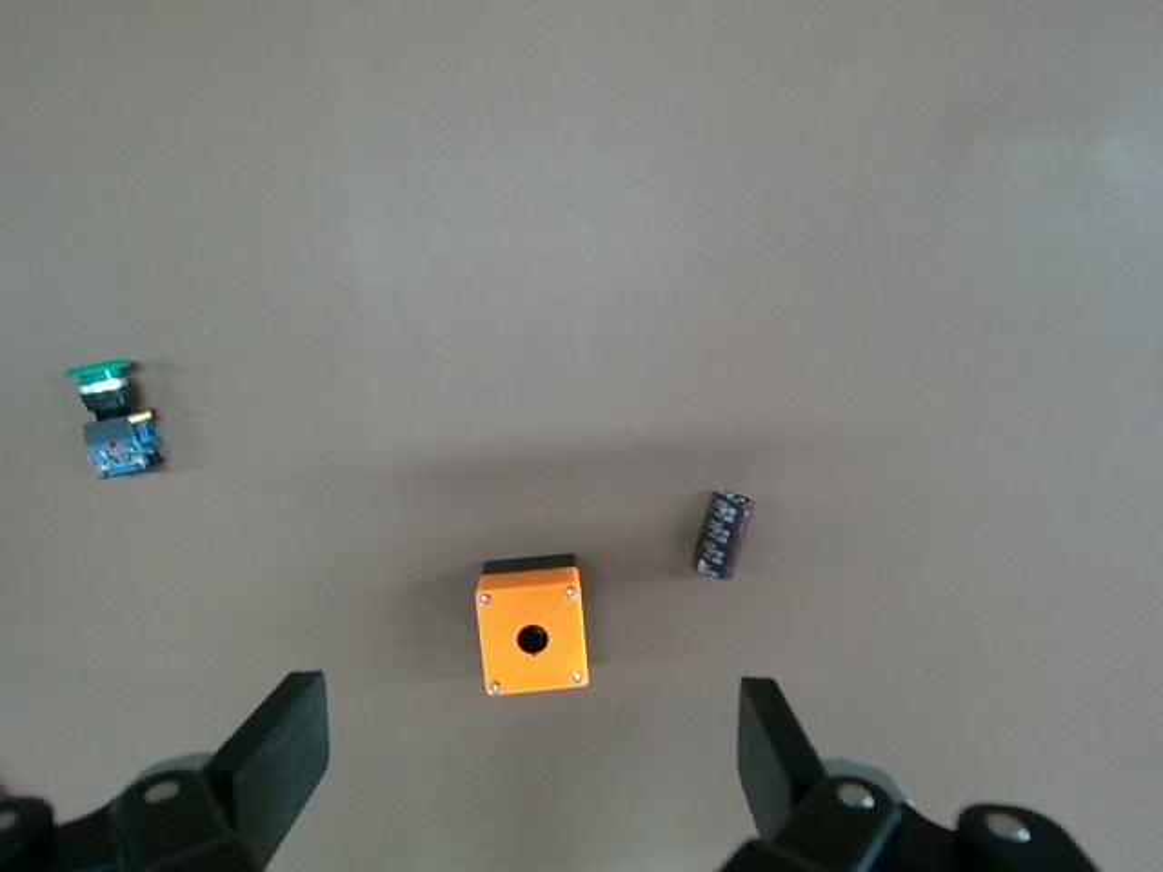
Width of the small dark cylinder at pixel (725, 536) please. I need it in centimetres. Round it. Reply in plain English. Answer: Side to side, the width of the small dark cylinder at pixel (725, 536) is about 3 centimetres.
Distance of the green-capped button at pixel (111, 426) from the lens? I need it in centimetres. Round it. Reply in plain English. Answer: In this image, the depth of the green-capped button at pixel (111, 426) is roughly 48 centimetres.
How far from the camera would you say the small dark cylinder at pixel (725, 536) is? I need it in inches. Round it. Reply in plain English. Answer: The distance between the lens and the small dark cylinder at pixel (725, 536) is 20 inches.
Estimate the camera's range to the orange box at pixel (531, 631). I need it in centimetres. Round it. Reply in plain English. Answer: From the viewpoint of this photo, the orange box at pixel (531, 631) is 50 centimetres away.
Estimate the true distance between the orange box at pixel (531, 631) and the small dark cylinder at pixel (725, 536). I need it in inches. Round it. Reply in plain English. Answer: The vector from the orange box at pixel (531, 631) to the small dark cylinder at pixel (725, 536) has a length of 6 inches.
